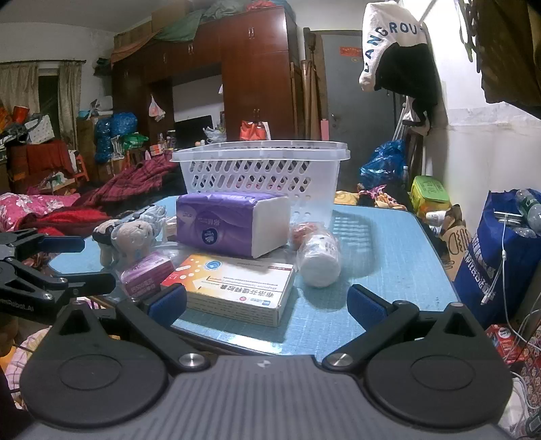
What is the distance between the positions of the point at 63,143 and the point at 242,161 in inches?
133.55

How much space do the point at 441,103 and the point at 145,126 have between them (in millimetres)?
3205

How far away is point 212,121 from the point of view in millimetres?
2889

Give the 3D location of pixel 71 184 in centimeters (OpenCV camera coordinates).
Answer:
(-233.9, -51.8, 229.4)

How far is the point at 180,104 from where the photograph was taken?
309.0cm

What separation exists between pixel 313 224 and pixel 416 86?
123.5cm

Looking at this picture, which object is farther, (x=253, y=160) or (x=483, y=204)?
(x=483, y=204)

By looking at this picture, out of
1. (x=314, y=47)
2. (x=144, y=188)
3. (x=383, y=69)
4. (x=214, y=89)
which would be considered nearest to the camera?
(x=383, y=69)

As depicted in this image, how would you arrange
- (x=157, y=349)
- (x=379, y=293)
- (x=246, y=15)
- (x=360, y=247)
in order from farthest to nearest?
(x=246, y=15), (x=360, y=247), (x=379, y=293), (x=157, y=349)

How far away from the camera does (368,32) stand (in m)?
0.95

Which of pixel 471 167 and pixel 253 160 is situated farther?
pixel 471 167

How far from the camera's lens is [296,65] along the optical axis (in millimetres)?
2316

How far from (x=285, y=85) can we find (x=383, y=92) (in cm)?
104.9

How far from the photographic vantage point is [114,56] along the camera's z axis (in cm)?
252.0

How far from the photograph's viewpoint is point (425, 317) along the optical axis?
0.07 m

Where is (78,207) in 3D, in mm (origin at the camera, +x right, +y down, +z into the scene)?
(-988, -104, 1034)

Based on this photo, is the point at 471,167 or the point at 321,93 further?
the point at 321,93

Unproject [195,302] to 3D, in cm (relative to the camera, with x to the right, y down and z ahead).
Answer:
(-6.8, 6.9, 22.2)

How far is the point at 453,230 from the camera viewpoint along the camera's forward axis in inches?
33.26

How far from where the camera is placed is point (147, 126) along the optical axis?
2838 mm

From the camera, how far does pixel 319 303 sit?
9.10 inches

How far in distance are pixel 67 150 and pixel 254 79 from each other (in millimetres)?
2541

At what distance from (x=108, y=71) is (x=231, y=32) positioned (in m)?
2.21
